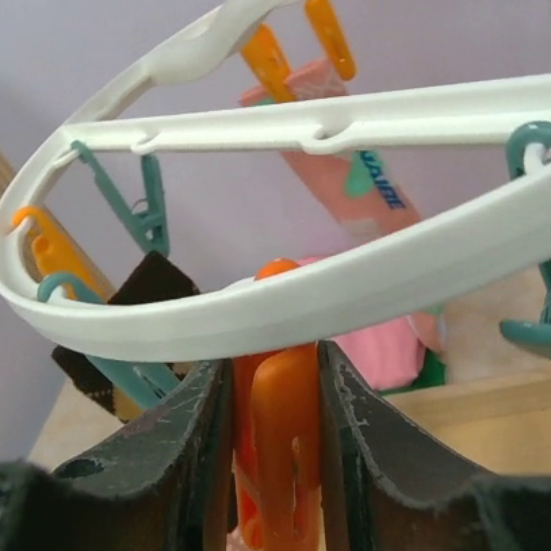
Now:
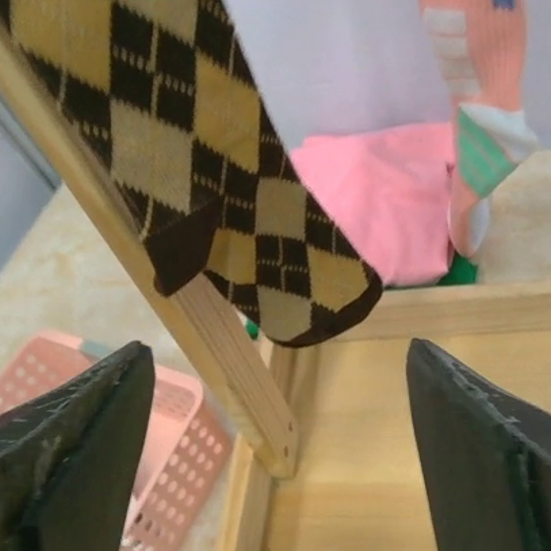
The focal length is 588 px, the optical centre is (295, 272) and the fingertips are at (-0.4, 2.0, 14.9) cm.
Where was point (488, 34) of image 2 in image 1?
[395, 224]
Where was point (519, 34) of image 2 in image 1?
[415, 217]
